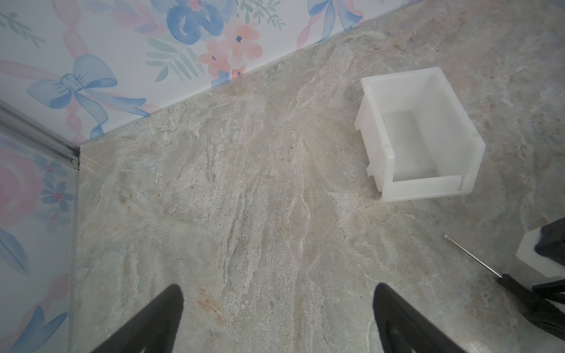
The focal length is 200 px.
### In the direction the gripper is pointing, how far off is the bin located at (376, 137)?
211 millimeters.

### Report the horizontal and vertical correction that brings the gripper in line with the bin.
Right 138 millimeters, then up 8 millimeters.

